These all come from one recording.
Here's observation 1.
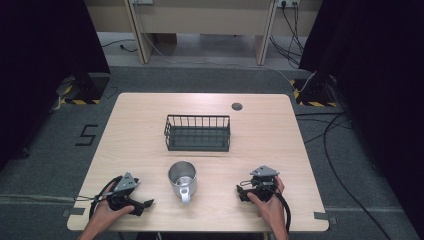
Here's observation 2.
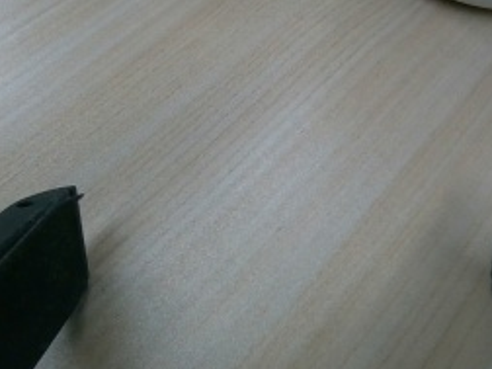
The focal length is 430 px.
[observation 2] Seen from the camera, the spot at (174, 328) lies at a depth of 4.0 in.
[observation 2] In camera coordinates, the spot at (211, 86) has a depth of 5.3 in.
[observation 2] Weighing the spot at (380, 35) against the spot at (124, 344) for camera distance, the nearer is the spot at (124, 344).
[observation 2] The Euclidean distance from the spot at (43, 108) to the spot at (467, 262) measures 5.1 in.
